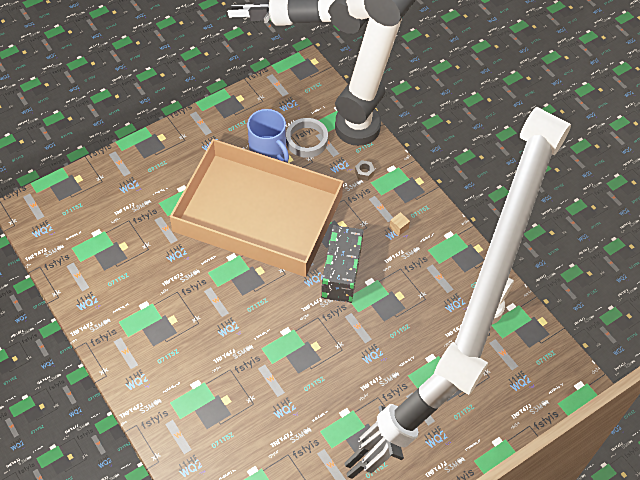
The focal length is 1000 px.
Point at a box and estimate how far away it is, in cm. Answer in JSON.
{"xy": [342, 264], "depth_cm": 203.2}
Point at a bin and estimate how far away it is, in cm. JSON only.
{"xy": [257, 207], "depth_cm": 218.9}
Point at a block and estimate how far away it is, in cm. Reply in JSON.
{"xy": [399, 224], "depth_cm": 214.2}
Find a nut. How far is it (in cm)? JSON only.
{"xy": [364, 174], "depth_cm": 222.1}
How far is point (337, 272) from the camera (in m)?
2.022
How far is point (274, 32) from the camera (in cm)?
337.8
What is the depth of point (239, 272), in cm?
210.6
